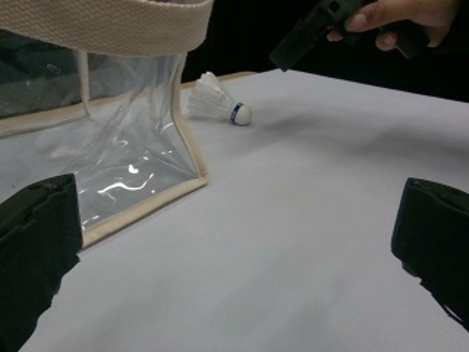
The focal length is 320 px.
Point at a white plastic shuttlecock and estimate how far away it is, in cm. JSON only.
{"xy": [214, 104], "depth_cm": 42.0}
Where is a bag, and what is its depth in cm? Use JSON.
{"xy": [56, 123], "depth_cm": 40.5}
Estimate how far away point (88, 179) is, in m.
0.29
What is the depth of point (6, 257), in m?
0.06
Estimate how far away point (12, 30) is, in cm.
12.5
